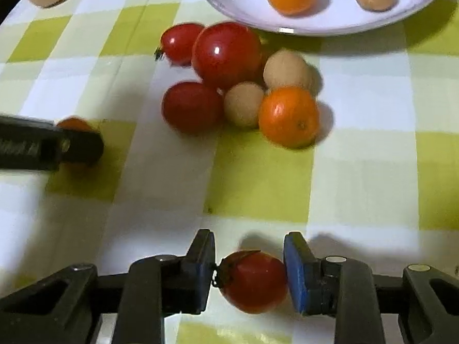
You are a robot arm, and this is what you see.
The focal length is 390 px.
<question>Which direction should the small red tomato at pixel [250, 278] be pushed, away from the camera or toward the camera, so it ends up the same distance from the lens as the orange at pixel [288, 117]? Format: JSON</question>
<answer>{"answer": "away from the camera"}</answer>
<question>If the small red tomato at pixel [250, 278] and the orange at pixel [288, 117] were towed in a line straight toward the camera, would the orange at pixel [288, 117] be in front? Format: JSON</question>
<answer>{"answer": "no"}</answer>
